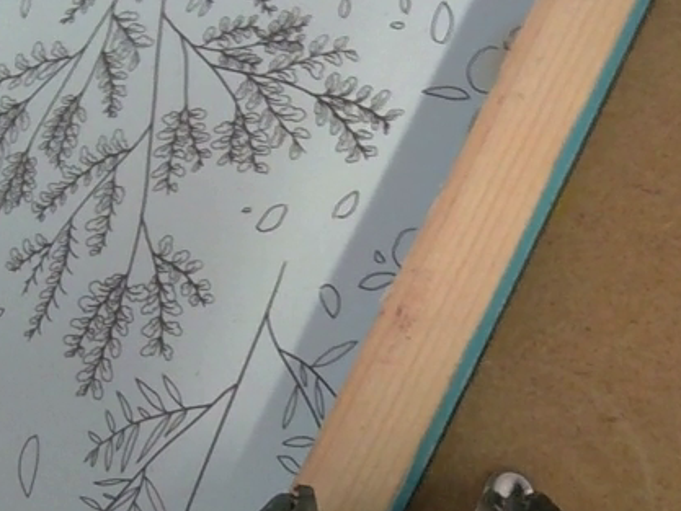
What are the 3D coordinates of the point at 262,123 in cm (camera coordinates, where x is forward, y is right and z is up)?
(14.4, -1.5, 2.6)

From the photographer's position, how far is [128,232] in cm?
14.9

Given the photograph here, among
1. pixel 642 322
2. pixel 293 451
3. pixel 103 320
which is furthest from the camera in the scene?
pixel 103 320

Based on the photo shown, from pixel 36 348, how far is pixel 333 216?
6.9cm

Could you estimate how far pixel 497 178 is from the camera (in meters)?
0.103

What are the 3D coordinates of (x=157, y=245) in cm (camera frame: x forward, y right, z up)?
(14.6, -3.6, 0.2)

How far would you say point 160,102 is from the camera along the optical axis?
155 mm

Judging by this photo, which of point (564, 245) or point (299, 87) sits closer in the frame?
point (564, 245)

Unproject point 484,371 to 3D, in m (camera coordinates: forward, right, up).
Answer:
(0.107, 0.022, -0.018)

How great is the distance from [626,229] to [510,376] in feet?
0.093

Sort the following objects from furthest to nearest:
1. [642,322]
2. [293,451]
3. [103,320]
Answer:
[103,320]
[293,451]
[642,322]

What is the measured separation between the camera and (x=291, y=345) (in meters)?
0.130

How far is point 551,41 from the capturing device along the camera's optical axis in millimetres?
105

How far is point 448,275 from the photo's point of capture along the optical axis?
102 millimetres

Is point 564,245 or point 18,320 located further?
point 18,320

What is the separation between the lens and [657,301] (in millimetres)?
100

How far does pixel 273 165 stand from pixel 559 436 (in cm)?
7.5

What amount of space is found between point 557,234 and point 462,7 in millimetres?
53

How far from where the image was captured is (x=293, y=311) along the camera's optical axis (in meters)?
0.131

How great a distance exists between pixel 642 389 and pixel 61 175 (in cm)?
12.7

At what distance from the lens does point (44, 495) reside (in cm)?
14.0

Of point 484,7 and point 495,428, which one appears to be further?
point 484,7

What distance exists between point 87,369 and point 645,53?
118mm
